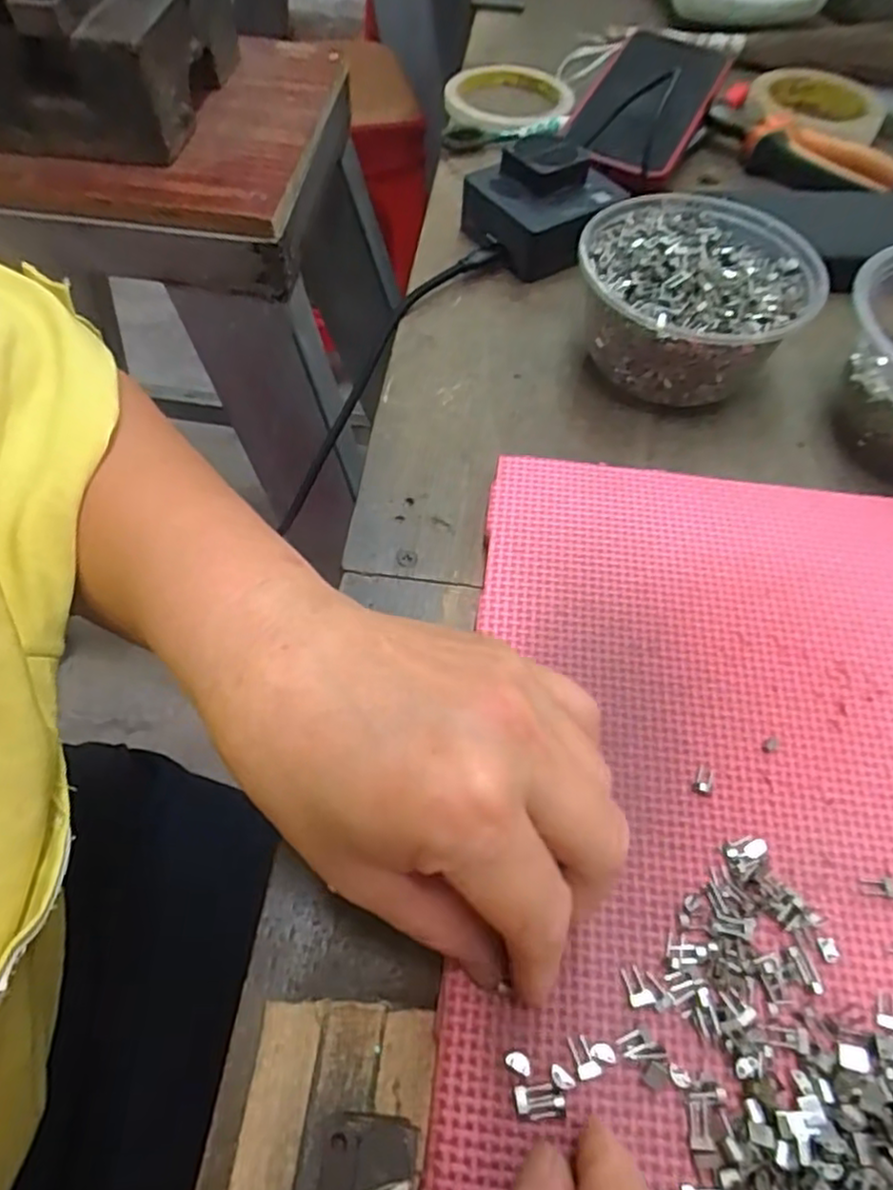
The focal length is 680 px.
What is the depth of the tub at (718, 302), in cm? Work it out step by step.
Endpoints: (584, 300), (826, 300)
Real size ~ 12.3 cm
Size in the image = 826 - 584 = 242 px
Depth = focal length * real size / size in the image = 680 * 12.3 / 242 = 34.6 cm
